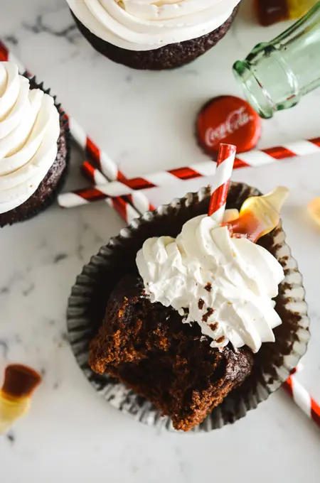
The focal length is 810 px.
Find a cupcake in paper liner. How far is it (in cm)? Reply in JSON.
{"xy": [198, 349], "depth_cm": 34.3}
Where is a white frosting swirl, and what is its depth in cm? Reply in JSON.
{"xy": [215, 282], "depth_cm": 33.3}
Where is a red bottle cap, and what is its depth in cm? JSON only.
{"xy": [227, 124], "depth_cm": 38.8}
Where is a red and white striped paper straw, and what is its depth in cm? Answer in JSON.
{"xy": [104, 167], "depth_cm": 38.4}
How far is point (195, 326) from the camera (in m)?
0.343
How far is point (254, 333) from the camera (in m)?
0.339
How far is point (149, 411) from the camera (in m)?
0.381
